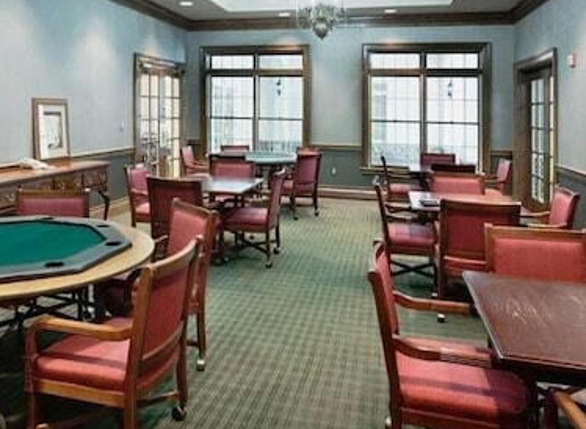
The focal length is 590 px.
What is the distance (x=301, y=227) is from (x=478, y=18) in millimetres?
4938

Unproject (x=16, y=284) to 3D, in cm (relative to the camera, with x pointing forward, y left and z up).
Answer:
(221, 107, -27)

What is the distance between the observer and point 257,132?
10934 mm

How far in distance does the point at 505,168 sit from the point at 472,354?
5.15 metres

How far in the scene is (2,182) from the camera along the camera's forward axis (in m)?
4.71

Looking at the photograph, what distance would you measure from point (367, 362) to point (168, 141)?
23.9 feet

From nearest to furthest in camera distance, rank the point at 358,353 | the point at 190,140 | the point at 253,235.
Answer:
the point at 358,353
the point at 253,235
the point at 190,140

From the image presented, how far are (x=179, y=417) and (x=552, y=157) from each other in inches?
251

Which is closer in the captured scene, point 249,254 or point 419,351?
point 419,351

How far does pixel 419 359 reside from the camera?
2206mm

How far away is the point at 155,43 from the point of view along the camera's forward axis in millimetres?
9232

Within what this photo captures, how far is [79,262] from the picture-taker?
2437 millimetres

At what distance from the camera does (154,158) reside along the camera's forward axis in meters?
9.39

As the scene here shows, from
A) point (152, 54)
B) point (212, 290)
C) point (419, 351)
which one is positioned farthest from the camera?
point (152, 54)

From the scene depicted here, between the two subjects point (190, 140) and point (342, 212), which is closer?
point (342, 212)

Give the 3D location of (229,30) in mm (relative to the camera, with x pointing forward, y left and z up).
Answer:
(10602, 1173, 3376)

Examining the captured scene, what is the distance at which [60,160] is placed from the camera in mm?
6515

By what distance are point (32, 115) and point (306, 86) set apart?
558cm

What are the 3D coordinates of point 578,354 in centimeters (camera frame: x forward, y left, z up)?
(185, -83, -41)

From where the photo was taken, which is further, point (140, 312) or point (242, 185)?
point (242, 185)

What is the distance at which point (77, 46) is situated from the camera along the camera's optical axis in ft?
22.5

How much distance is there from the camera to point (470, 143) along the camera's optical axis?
33.9ft

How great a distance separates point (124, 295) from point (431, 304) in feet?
5.32
